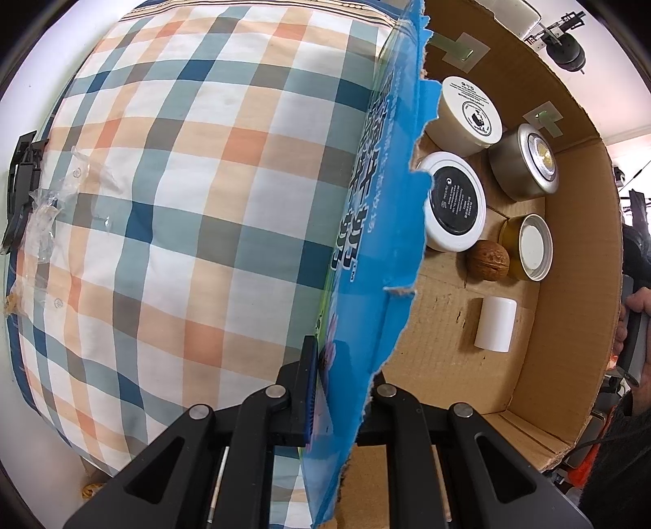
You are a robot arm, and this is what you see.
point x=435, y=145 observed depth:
18.2 cm
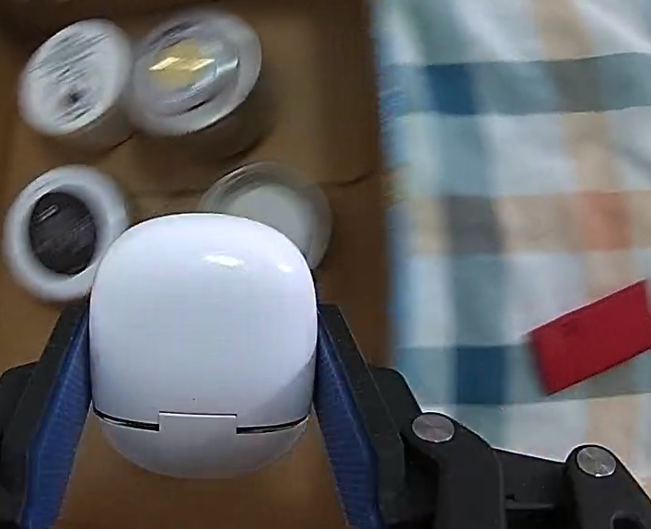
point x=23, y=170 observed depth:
33.0 cm
